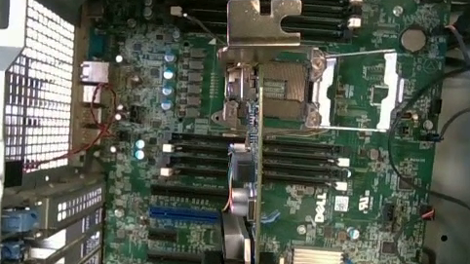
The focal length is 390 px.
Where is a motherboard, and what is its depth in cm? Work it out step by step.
Location: (334, 206)
Opposite edges: (86, 132), (385, 146)
Size in the image = sqrt((385 - 86)^2 + (146 - 132)^2) = 299 px
Real size: about 25.7 cm
Depth = focal length * real size / size in the image = 390 * 25.7 / 299 = 33.5 cm
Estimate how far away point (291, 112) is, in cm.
32.9
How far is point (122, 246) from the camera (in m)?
0.353
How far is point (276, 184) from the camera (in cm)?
33.7
